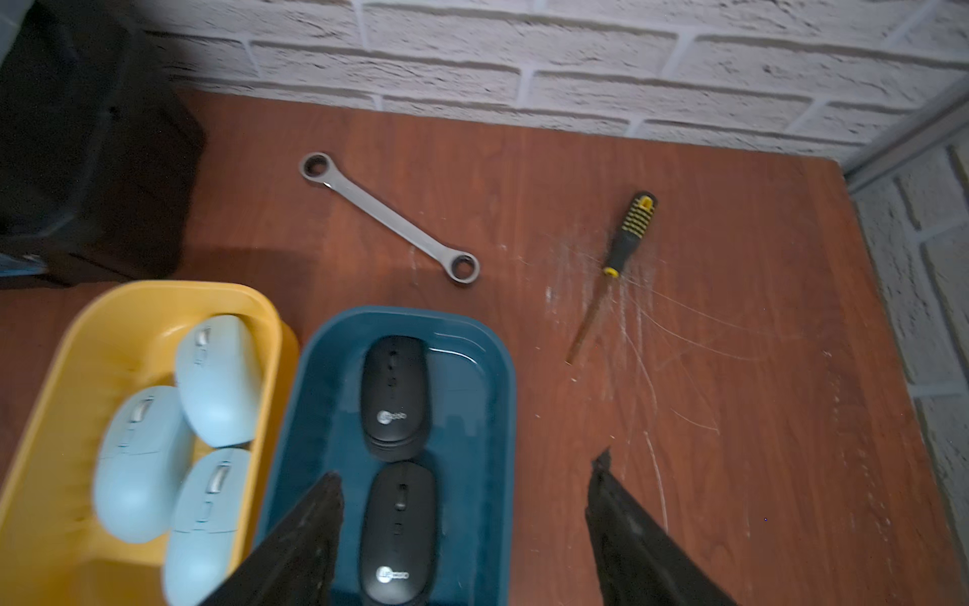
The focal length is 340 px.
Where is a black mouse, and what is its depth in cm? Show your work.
Position in the image: (398, 537)
Edges: (362, 532), (436, 536)
Apparent size = sqrt((436 - 362)**2 + (536 - 532)**2) = 74 px
True size ~ 5.6 cm
Depth = focal length * true size / apparent size = 340 * 5.6 / 74 = 25.7 cm
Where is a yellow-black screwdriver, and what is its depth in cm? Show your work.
Position in the image: (631, 232)
Edges: (566, 362), (649, 193)
Apparent size = sqrt((649 - 566)**2 + (362 - 193)**2) = 188 px
True size ~ 19.6 cm
Depth = focal length * true size / apparent size = 340 * 19.6 / 188 = 35.4 cm
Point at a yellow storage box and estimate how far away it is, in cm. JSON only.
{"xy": [92, 562], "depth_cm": 26.6}
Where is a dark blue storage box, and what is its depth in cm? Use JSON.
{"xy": [469, 453], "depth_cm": 29.6}
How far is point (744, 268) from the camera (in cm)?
37.0
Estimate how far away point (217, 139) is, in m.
0.400
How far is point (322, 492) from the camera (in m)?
0.080
